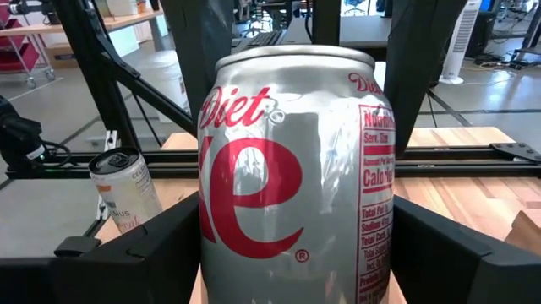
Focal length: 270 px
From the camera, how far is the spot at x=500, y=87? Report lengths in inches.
116.3 inches
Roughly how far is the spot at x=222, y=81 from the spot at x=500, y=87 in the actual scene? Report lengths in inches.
153.7 inches
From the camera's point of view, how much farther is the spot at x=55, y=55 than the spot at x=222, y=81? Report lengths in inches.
165.7 inches
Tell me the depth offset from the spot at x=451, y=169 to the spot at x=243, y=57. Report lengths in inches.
-15.6 inches
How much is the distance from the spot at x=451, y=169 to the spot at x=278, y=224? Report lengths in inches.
20.3 inches
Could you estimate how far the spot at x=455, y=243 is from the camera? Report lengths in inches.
2.5 inches
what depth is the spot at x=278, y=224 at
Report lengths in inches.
2.7 inches
